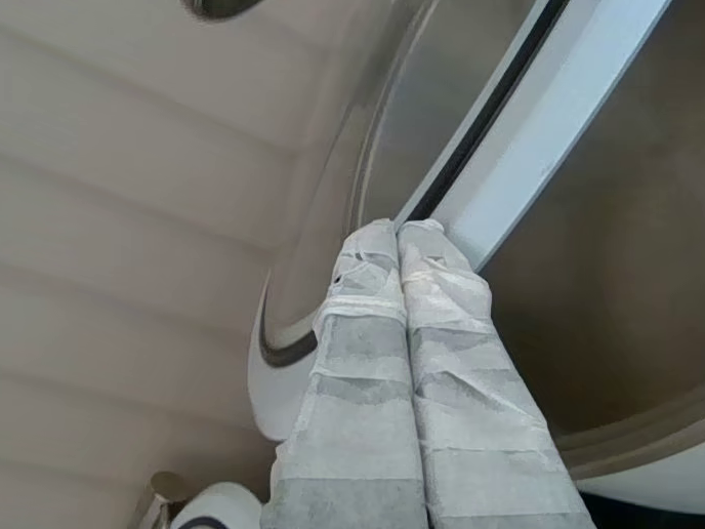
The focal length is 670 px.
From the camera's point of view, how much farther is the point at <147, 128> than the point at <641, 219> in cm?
13.2 cm
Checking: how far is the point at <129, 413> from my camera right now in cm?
52.4 cm
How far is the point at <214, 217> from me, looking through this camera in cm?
49.2 cm
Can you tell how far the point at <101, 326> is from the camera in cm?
49.2 cm
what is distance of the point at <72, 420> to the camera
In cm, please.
51.0 cm
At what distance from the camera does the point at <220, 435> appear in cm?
55.9 cm
